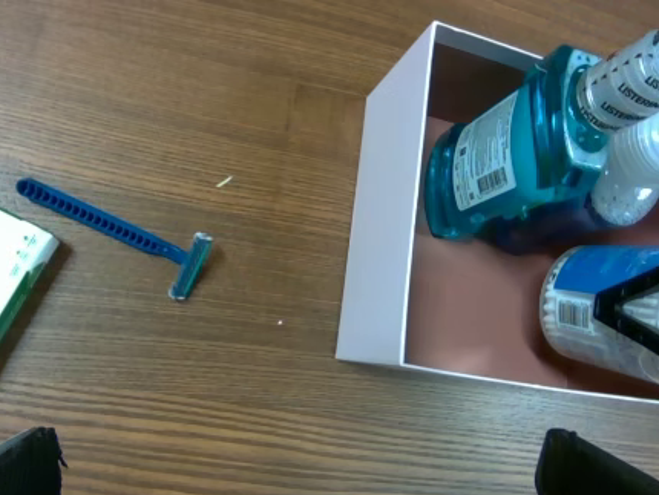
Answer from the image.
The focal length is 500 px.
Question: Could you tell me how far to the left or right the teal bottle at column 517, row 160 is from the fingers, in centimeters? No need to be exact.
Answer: 11 cm to the right

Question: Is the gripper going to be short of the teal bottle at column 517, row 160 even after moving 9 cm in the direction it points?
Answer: yes

